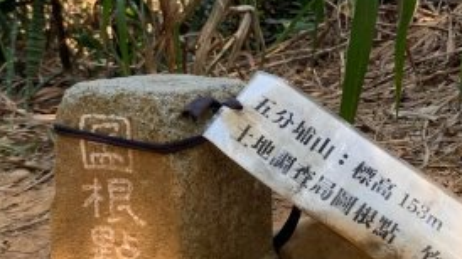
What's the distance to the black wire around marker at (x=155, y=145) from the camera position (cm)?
80.5 cm.
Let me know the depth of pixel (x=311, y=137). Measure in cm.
79.0 cm.
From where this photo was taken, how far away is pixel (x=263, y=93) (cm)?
80.8 cm.
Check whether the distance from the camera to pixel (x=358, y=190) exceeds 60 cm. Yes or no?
Yes.
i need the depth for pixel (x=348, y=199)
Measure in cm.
77.1 cm.
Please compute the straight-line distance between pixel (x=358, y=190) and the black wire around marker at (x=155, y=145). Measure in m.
0.165 m.
